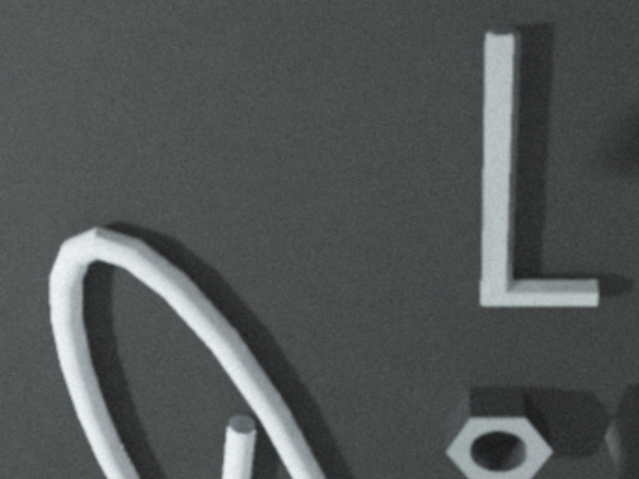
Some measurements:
### The hex key @ [503, 189] is how far from the camera?
169 mm

### Depth to the surface at [43, 301], please.
201 mm

### distance from camera to the nut @ [498, 453]?
204 mm

### Is the surface at [366, 215] less than 80 mm away from where the picture was taken?
nope

### How far back is the surface at [213, 422] relative to the surface at [252, 118], as seen by the camera?
43 mm

### Can you tell if the surface at [95, 273] is more than 460 mm away from the camera?
nope

### camera to the surface at [425, 403] distance pls
204 mm

### What is the distance between the camera and the surface at [27, 127]?
178 mm

